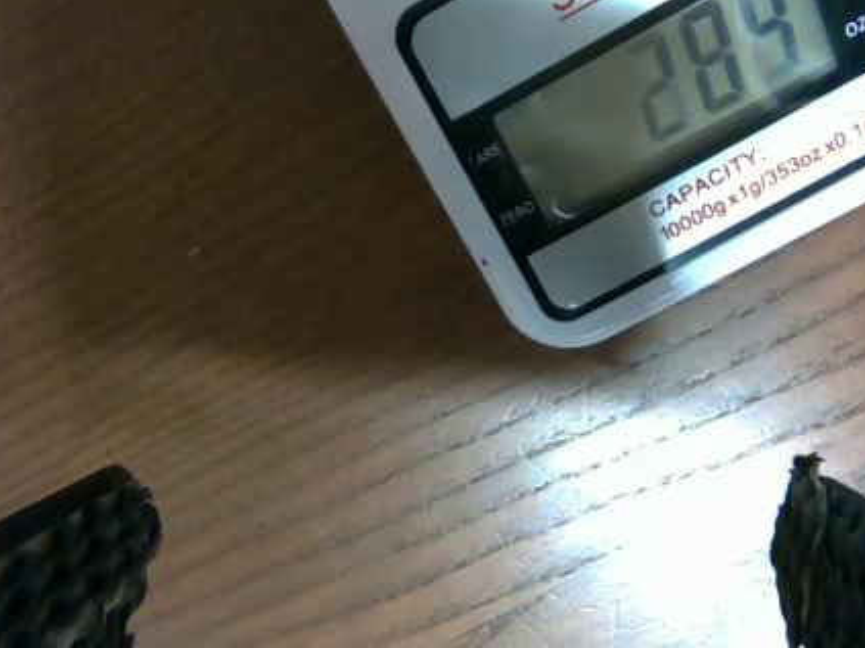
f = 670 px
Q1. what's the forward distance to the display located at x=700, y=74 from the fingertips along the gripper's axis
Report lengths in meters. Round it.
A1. 0.04 meters

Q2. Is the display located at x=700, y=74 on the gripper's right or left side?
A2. right

